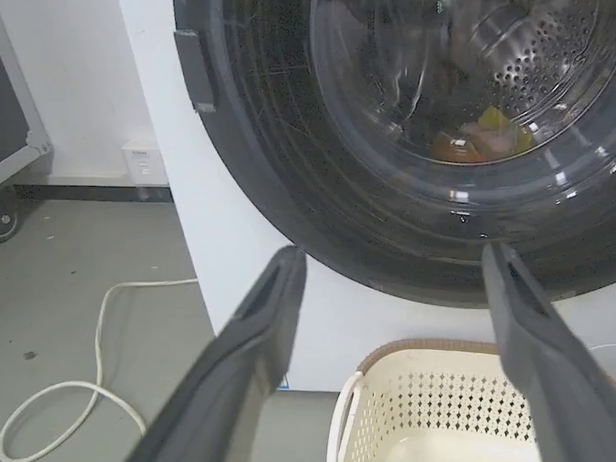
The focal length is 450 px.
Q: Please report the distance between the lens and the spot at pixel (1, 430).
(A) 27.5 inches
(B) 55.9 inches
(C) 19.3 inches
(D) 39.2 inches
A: A
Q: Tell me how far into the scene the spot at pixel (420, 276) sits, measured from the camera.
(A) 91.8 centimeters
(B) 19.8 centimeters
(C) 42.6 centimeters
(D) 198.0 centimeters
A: C
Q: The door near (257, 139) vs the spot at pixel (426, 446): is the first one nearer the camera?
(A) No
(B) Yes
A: B
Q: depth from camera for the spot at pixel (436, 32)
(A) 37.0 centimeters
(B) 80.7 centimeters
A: A
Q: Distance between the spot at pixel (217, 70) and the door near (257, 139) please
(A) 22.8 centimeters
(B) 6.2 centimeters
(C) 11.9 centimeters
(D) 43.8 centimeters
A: B
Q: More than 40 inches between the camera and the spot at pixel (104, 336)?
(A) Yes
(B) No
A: B
